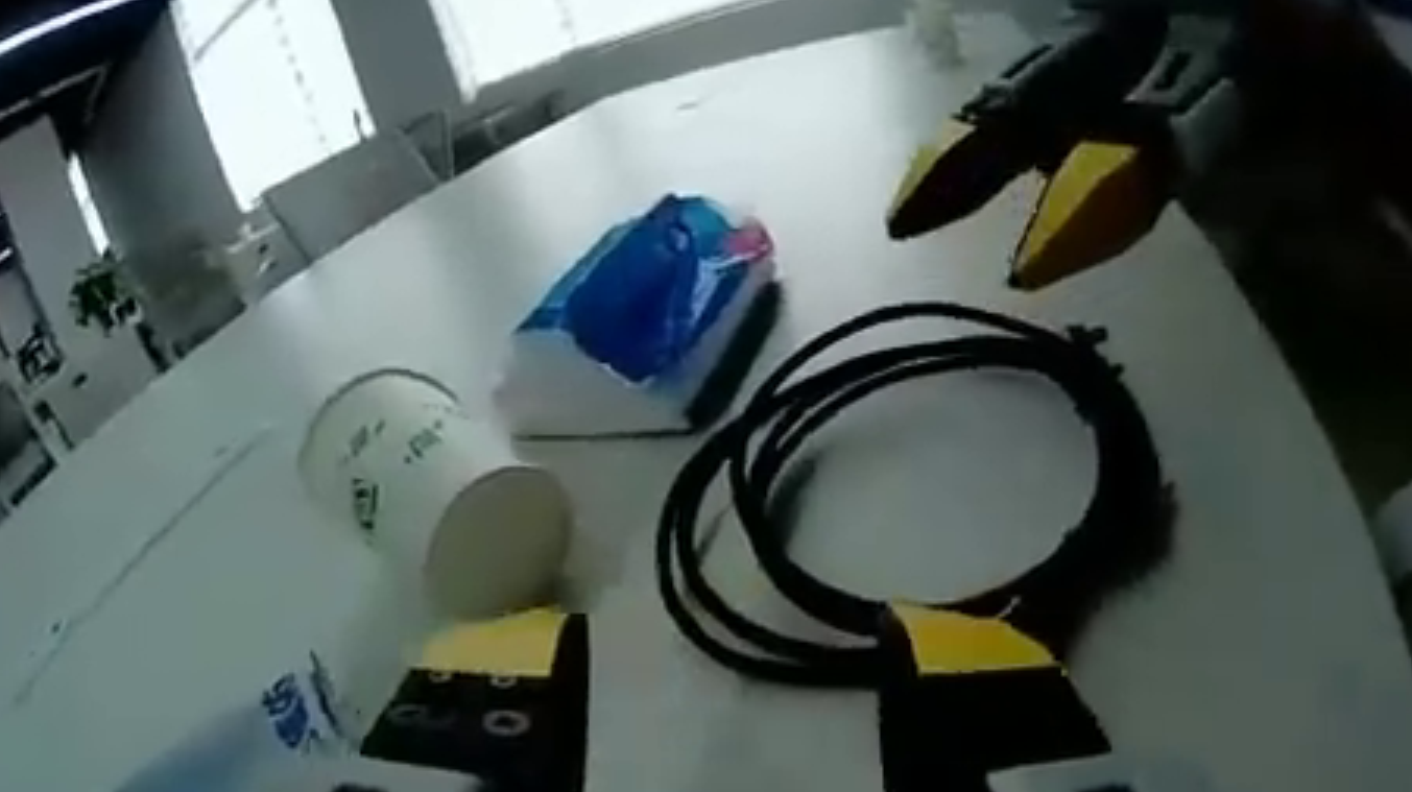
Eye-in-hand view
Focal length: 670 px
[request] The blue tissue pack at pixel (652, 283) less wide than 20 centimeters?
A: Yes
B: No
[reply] A
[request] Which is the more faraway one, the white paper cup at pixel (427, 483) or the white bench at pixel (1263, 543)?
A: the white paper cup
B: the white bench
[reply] A
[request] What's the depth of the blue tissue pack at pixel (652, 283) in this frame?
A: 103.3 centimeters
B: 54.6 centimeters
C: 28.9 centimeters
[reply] C
